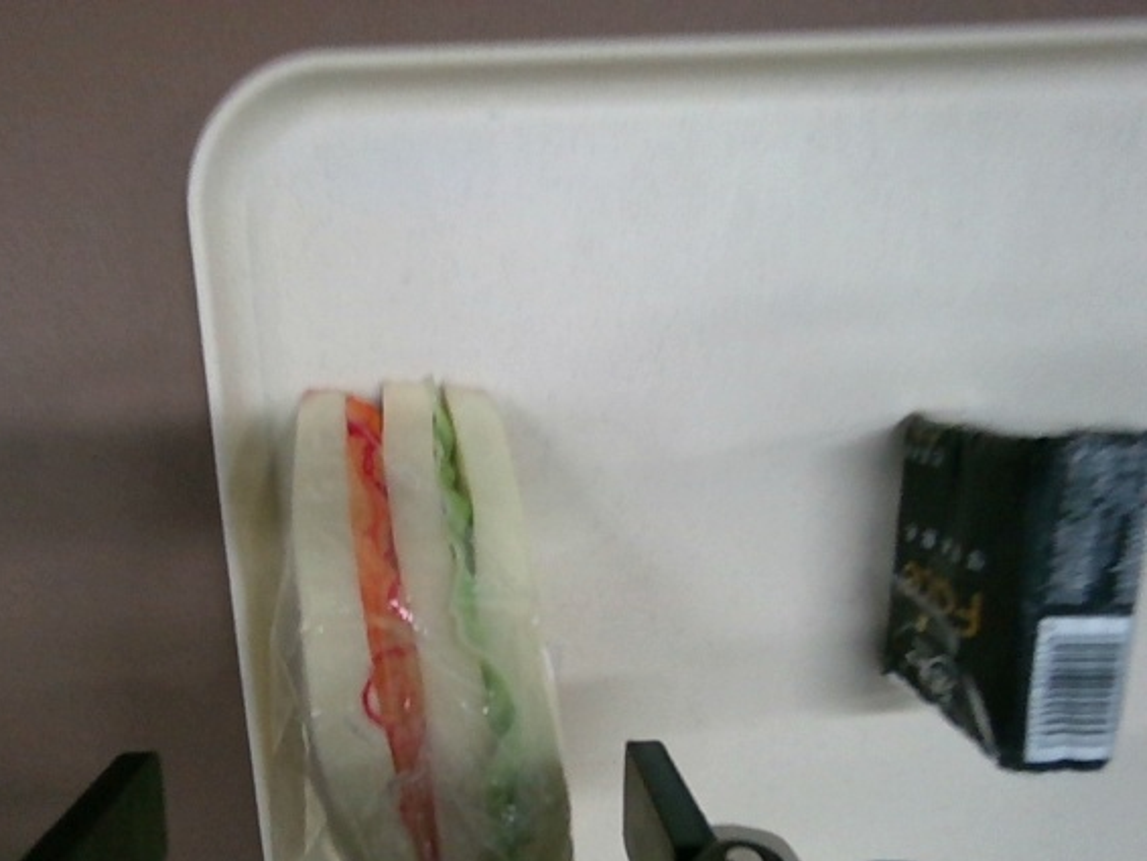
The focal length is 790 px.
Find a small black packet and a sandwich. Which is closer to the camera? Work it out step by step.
Small black packet: pixel (1016, 589), depth ≈ 16.2 cm
Sandwich: pixel (427, 693), depth ≈ 14.0 cm
Compare the depths: 14.0 < 16.2
Closer: sandwich
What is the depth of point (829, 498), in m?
0.210
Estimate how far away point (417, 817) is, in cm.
13.2
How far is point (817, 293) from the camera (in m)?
0.200
